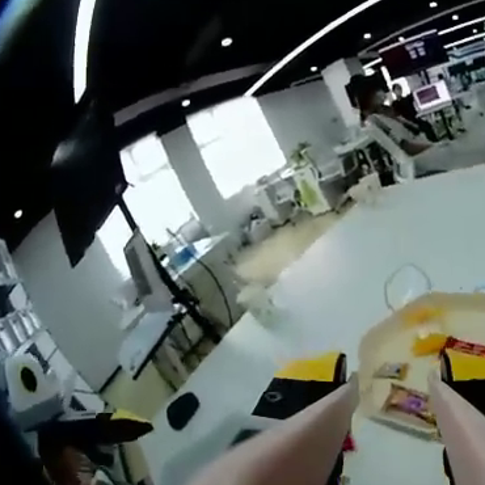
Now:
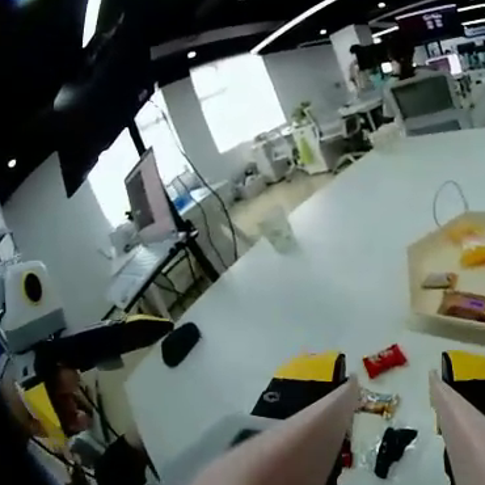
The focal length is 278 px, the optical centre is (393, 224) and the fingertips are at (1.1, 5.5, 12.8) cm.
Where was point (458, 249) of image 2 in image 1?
[412, 336]
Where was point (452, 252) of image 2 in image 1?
[407, 338]
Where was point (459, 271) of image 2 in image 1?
[411, 360]
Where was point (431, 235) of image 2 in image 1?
[387, 321]
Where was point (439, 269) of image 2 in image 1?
[393, 357]
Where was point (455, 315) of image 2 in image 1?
[396, 412]
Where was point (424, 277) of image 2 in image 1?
[378, 366]
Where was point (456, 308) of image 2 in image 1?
[397, 406]
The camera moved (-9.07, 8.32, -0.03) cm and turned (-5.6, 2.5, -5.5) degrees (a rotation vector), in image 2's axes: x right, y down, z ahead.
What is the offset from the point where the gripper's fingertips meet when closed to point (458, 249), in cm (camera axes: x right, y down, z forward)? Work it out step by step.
Match in image 1: (412, 336)
Lens distortion: small
With the camera's turn undone = (412, 336) rotated by (5.6, -2.5, 5.5) degrees = (390, 306)
Disparity in x = 390 - 458 = -68 px
Pixels from centre = 390 - 393 = -3 px
Depth = (focal length * move right - pixels from centre * move ahead) / disparity = (278 * (-9.07) - (-3) * (-0.03)) / (-68) = (-2521.46 - 0.09) / (-68) = -2521.55 / (-68) = 37.1 cm
Right of the camera: about 8.8 cm
Down from the camera: about 3.5 cm
From the fingertips = (right, down, depth) - fingertips = (8.8, 3.5, 37.1) - (1.1, 5.5, 12.8) = (7.7, -2.0, 24.3) cm
Would closing now pinch that exact spot? no
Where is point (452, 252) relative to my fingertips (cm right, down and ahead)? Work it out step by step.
Match in image 1: (407, 338)
Lens distortion: small
With the camera's turn undone = (407, 338) rotated by (5.6, -2.5, 5.5) degrees = (385, 308)
Disparity in x = 385 - 452 = -67 px
Pixels from centre = 385 - 393 = -8 px
Depth = (focal length * move right - pixels from centre * move ahead) / disparity = (278 * (-9.07) - (-8) * (-0.03)) / (-67) = (-2521.46 - 0.24) / (-67) = -2521.7 / (-67) = 37.6 cm
Right of the camera: about 8.2 cm
Down from the camera: about 3.9 cm
From the fingertips = (right, down, depth) - fingertips = (8.2, 3.9, 37.6) - (1.1, 5.5, 12.8) = (7.1, -1.6, 24.8) cm
Would closing now pinch that exact spot? no
